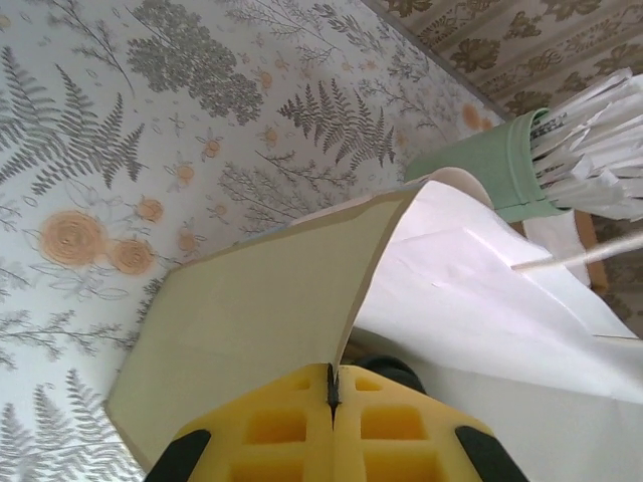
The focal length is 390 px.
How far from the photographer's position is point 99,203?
293mm

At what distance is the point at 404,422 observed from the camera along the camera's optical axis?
7.1 cm

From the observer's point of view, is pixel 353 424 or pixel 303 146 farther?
pixel 303 146

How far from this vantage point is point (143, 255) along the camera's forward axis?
1.003ft

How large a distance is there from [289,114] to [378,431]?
0.370 metres

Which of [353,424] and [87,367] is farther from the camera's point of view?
[87,367]

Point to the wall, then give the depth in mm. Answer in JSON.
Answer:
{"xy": [502, 41], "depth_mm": 539}

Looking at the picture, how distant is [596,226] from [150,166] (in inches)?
32.76

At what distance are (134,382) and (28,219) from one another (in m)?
0.136

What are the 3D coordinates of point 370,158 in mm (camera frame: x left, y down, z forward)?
(-53, -97, 455)

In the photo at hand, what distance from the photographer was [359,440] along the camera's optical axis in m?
0.061

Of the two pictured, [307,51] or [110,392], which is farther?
[307,51]

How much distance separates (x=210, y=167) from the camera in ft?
1.134

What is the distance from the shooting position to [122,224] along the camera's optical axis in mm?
300

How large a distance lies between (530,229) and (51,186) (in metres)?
0.564

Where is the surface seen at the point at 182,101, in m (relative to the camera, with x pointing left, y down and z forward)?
(0.124, -0.122, 0.339)

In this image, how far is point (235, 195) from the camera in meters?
0.355

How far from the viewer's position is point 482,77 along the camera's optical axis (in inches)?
23.97
